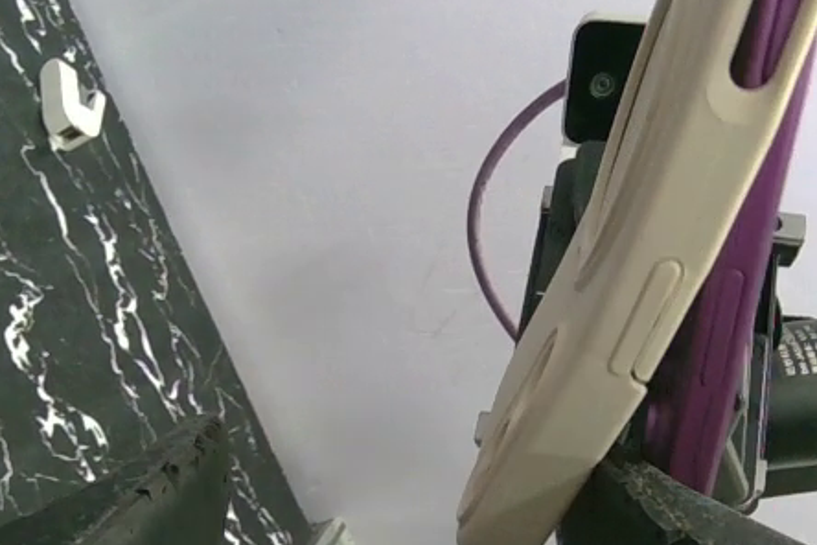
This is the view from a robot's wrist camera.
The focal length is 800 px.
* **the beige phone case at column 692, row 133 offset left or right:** Right 1.5 inches.
